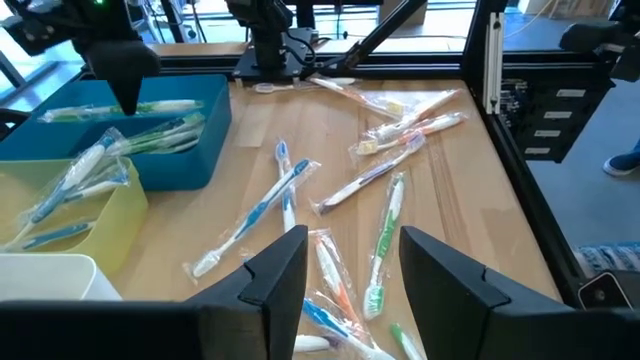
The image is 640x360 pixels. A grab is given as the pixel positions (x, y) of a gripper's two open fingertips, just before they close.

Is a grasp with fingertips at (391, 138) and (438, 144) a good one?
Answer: Yes

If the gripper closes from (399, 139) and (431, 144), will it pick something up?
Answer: Yes

